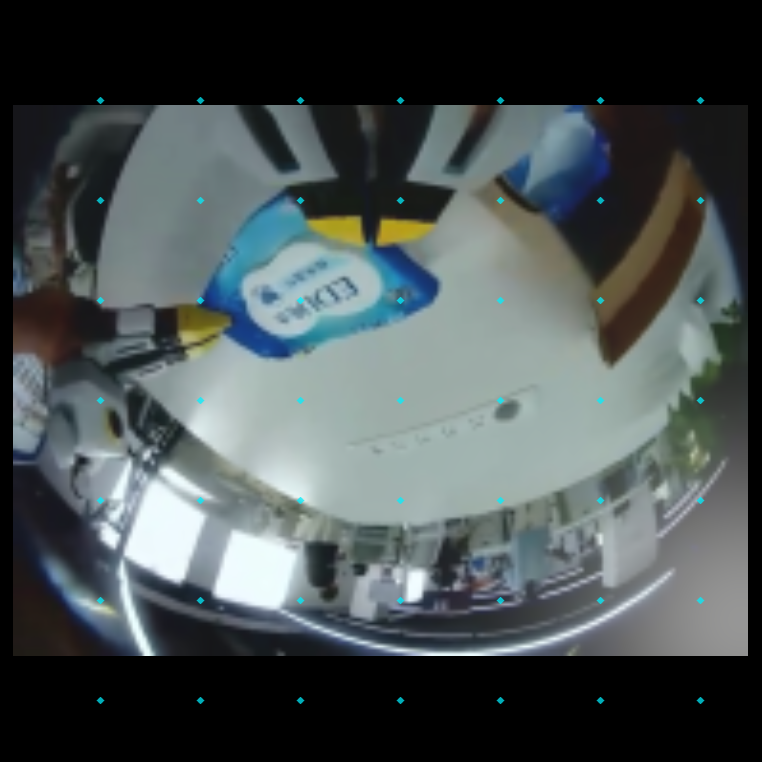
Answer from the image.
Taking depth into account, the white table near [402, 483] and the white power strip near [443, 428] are 22.7 cm apart.
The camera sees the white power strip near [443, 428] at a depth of 32.5 cm.
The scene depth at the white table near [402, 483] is 47.0 cm.
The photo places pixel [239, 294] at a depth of 16.2 cm.
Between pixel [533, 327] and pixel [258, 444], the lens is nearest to pixel [533, 327].
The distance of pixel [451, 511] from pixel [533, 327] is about 65.8 cm.
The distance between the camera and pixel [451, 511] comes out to 61.0 cm.
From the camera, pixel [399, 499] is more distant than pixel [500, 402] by 26.8 cm.
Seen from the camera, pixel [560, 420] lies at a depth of 29.3 cm.
